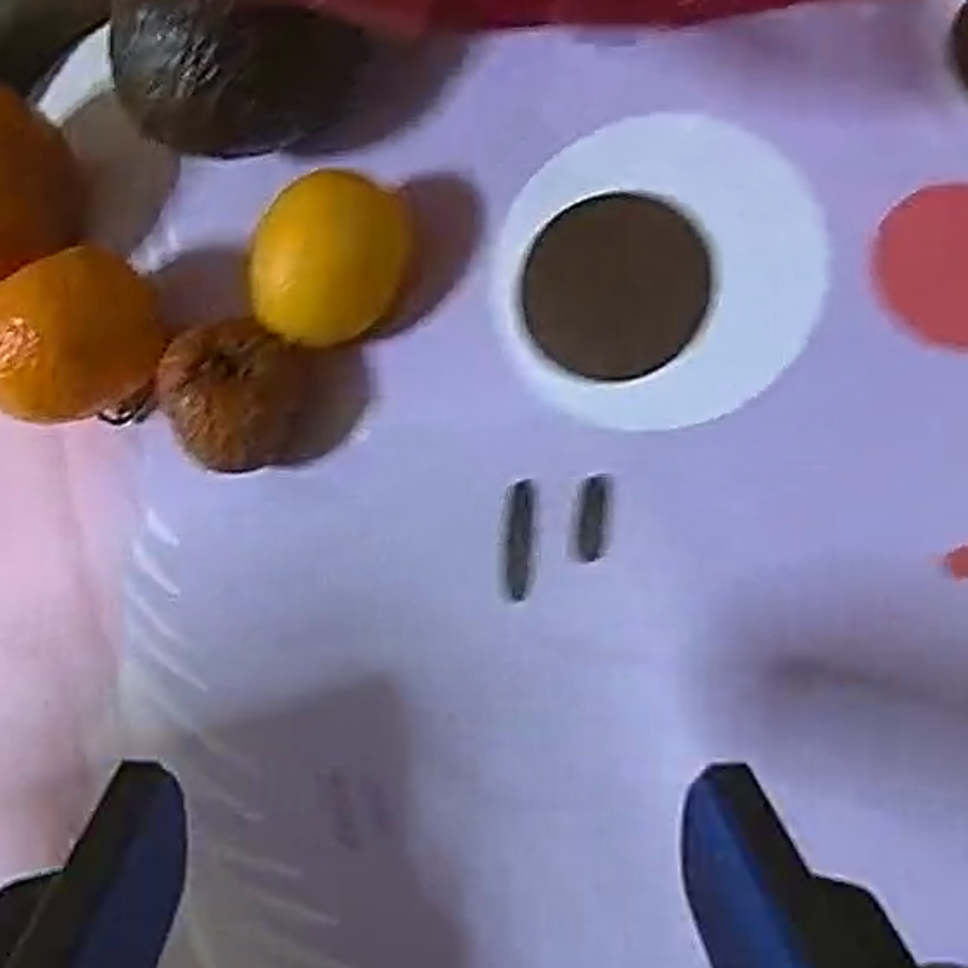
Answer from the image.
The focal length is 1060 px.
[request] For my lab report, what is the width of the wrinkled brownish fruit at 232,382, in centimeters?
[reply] ~2.9 cm
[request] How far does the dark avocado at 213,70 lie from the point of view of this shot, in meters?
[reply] ~0.200 m
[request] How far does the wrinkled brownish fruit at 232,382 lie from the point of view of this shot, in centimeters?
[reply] ~20.4 cm
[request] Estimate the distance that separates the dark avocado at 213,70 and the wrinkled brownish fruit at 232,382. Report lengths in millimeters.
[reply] ~65 mm
